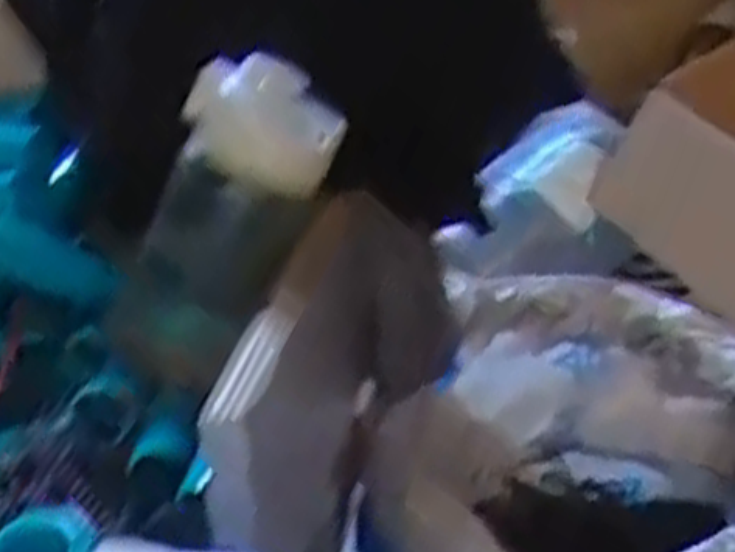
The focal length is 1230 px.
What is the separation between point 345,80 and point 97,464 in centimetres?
29.9

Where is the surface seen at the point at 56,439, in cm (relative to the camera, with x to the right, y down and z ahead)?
(-14.9, 7.8, 58.6)

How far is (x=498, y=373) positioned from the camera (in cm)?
106.1

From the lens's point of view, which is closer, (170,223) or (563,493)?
(170,223)

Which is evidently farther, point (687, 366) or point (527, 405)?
point (527, 405)

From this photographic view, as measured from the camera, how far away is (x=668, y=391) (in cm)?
100.8

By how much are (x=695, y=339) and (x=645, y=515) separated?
7.47 inches

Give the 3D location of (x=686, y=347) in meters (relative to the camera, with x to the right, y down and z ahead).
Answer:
(0.252, 0.057, 0.972)

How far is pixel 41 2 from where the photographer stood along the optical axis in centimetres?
70.4

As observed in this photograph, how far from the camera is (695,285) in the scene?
1984 millimetres

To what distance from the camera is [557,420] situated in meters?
1.094

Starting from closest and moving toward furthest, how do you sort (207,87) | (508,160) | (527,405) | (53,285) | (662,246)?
1. (207,87)
2. (53,285)
3. (527,405)
4. (662,246)
5. (508,160)

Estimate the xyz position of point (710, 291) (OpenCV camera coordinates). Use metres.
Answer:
(0.551, 0.025, 1.974)

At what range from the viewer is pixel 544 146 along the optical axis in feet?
7.028

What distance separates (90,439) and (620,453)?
1.970ft

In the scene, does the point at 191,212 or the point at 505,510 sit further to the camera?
the point at 505,510

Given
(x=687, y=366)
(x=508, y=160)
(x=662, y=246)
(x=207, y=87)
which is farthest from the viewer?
(x=508, y=160)

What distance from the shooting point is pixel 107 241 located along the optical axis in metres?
0.740

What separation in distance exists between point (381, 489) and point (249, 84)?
10.62 inches

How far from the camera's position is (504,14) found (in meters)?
0.694

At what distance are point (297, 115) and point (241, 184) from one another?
1.67 inches

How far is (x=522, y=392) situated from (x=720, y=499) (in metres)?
0.186

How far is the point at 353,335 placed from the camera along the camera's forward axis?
682mm
